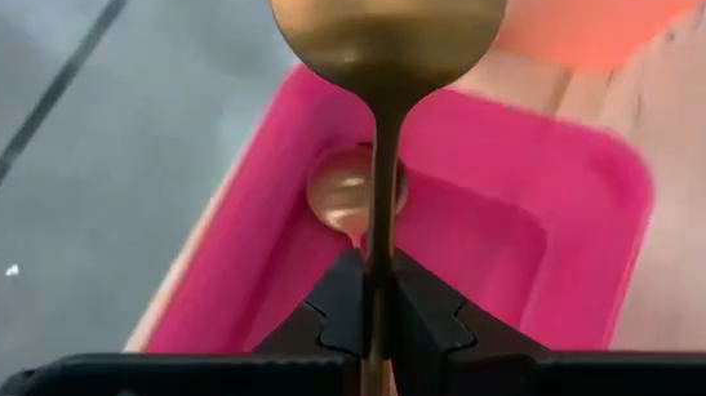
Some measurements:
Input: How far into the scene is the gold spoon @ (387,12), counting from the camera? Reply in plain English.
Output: It's 2.9in away.
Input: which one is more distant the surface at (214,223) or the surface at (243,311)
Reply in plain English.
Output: I'd go with the surface at (243,311).
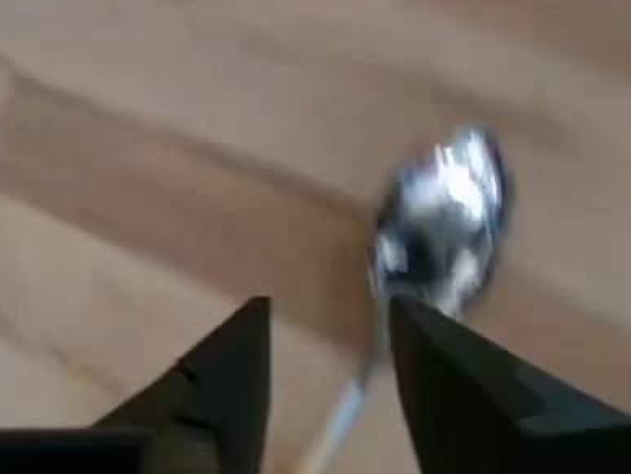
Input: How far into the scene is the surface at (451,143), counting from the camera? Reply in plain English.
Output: It's 5.8in away.
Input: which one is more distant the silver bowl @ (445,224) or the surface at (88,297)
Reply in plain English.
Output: I'd go with the surface at (88,297).
